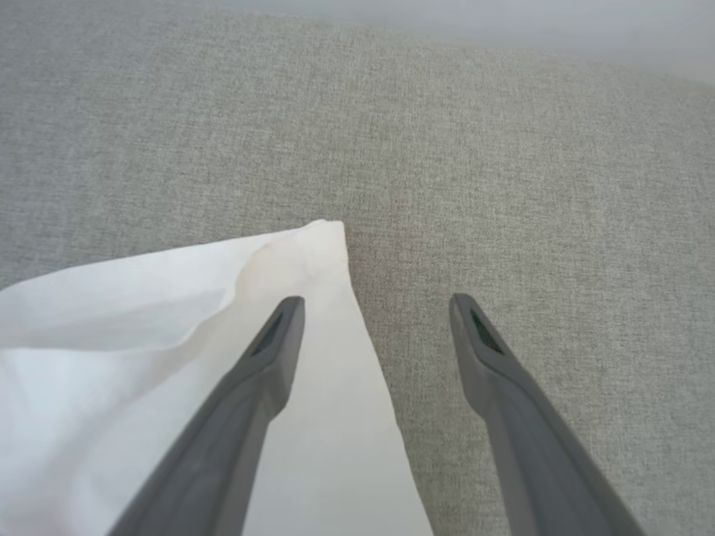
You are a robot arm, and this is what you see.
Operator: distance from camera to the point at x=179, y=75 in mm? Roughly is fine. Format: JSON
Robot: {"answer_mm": 159}
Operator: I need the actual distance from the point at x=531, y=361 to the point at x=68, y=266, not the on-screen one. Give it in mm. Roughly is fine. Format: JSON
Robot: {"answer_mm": 162}
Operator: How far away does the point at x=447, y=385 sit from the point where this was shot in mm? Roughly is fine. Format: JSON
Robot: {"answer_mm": 119}
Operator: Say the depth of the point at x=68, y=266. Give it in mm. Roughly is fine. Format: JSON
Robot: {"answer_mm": 129}
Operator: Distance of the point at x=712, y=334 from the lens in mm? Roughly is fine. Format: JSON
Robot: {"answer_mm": 130}
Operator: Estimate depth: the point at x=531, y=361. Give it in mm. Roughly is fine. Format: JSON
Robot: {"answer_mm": 122}
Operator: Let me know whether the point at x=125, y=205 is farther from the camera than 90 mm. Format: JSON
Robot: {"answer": true}
